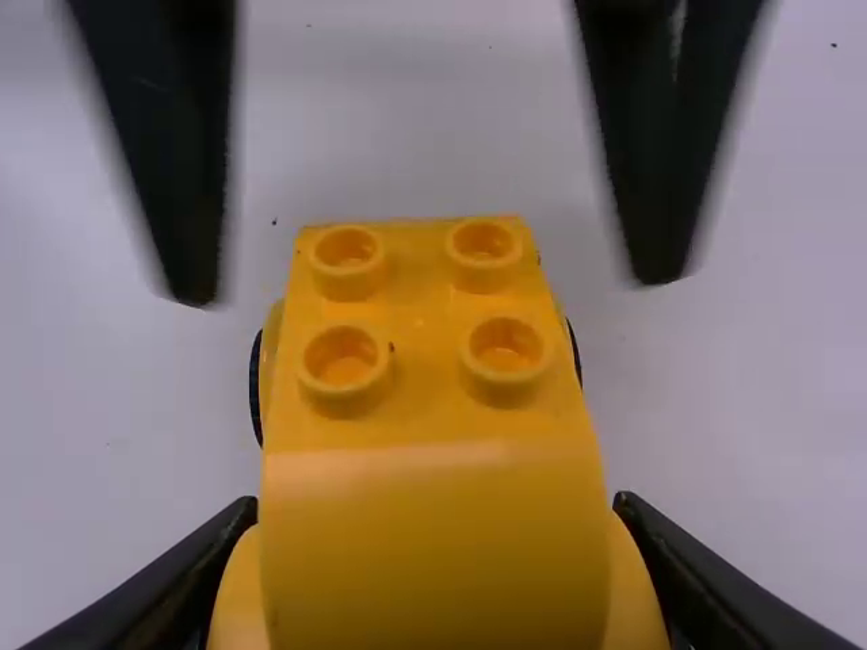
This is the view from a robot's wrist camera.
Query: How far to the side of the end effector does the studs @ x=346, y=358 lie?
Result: 0.010 meters left
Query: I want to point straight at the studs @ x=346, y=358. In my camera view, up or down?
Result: up
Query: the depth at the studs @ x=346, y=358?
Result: approx. 0.059 meters
